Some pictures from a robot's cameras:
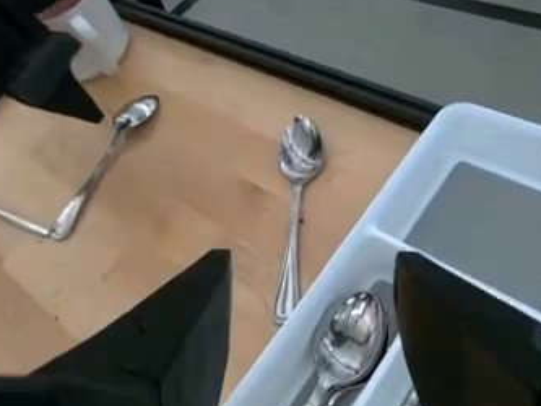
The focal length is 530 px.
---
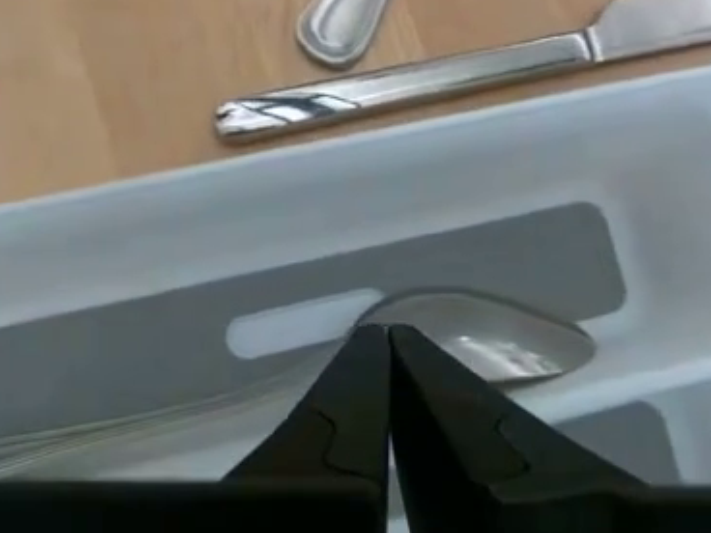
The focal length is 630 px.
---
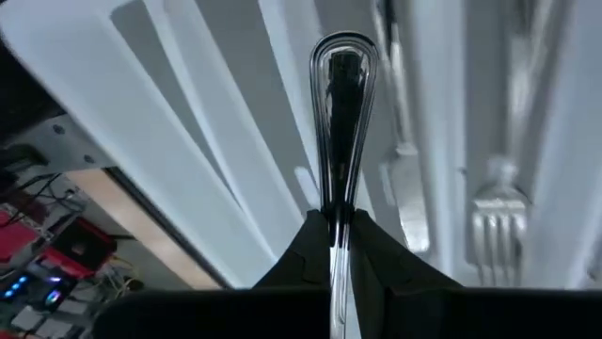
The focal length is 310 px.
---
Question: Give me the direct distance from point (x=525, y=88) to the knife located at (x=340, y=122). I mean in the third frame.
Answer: ~8.6 cm

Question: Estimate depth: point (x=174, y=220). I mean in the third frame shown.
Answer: ~22.6 cm

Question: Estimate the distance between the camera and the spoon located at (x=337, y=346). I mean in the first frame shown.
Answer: ~33.3 cm

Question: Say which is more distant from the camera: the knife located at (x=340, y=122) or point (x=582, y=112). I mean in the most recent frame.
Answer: point (x=582, y=112)

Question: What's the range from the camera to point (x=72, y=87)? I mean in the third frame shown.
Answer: ~18.5 cm

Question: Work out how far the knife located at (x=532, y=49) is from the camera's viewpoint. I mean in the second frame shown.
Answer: ~18.7 cm

